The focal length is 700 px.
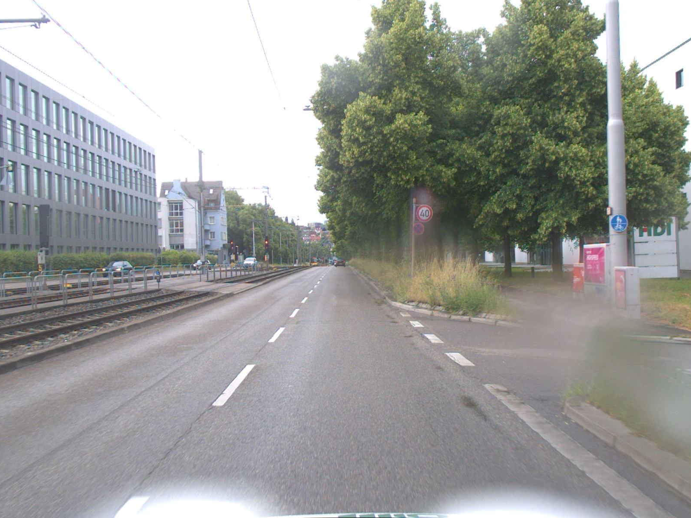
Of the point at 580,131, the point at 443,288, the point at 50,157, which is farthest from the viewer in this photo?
the point at 50,157

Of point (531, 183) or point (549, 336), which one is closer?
point (549, 336)

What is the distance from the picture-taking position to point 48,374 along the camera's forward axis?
963 cm

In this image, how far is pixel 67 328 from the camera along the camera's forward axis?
15.8 meters

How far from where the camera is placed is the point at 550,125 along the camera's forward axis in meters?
29.1

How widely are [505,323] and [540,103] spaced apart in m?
16.2

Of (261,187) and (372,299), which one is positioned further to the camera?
(261,187)

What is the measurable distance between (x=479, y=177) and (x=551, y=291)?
661 centimetres

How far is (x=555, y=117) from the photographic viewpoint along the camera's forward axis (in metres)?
28.6

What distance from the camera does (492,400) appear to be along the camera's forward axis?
788 cm

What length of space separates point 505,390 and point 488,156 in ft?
75.8

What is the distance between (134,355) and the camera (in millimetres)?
11439

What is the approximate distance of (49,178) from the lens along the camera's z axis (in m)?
70.5

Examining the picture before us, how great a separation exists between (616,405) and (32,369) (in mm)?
7743

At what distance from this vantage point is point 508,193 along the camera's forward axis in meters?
28.5

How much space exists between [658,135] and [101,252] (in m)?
56.8

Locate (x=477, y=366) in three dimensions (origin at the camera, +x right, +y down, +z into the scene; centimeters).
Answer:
(195, 151, 1023)

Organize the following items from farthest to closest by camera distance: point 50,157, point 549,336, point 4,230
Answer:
point 50,157, point 4,230, point 549,336

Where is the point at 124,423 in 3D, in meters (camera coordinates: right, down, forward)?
(-2.09, 1.48, 6.64)

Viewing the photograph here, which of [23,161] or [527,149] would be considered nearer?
[527,149]

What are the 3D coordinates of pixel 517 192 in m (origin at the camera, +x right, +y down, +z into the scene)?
(7.11, -2.60, 28.67)

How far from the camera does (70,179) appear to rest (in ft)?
248

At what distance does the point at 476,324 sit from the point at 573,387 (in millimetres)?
9154
